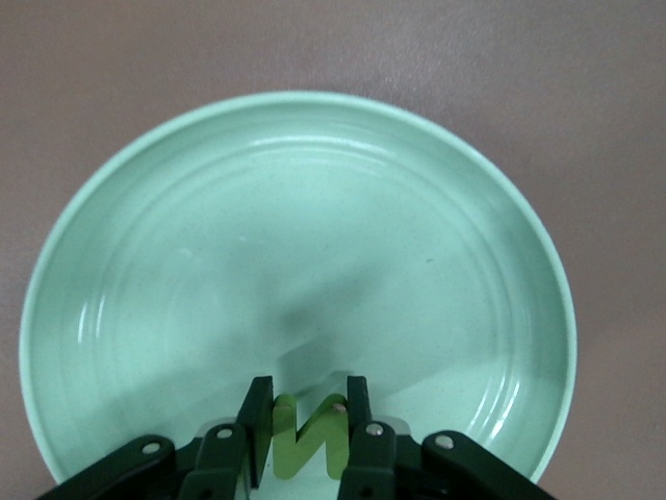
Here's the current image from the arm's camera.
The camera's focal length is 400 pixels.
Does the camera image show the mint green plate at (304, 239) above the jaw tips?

Yes.

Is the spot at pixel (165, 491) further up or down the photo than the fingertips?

In the photo, the spot at pixel (165, 491) appears further down.

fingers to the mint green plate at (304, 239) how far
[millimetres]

Right now, the mint green plate at (304, 239) is 65 millimetres from the gripper tips.

